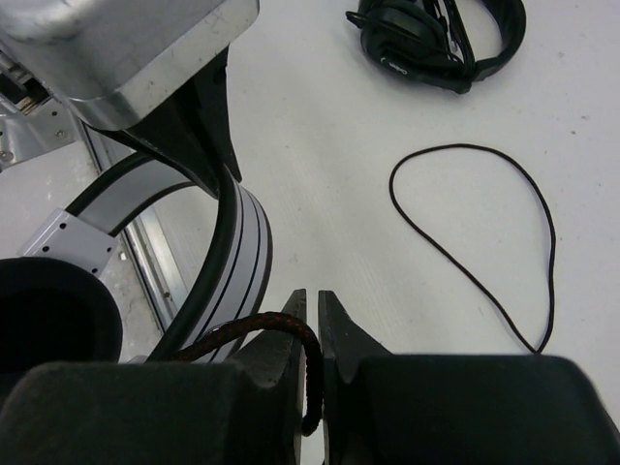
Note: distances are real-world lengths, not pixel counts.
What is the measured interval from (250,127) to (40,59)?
35.3 cm

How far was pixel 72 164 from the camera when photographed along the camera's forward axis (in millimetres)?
414

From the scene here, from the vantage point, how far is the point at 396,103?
0.455m

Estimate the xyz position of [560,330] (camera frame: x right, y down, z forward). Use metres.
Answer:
(0.265, 0.103, 0.407)

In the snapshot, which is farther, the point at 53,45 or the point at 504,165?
the point at 504,165

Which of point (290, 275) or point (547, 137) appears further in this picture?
point (547, 137)

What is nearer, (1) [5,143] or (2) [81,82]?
(2) [81,82]

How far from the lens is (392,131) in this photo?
0.447 meters

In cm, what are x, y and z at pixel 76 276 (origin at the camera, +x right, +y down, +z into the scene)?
(-13.9, 2.4, 21.9)

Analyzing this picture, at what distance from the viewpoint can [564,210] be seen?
1.434 ft

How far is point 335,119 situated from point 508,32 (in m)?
0.243

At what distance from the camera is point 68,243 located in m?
0.221

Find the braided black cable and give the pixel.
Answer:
[264, 321]

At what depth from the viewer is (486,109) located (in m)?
0.460

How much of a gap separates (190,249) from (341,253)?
6.35 inches

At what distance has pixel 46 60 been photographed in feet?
0.310

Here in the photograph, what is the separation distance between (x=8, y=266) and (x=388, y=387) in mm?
226

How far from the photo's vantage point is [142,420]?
1.24 inches
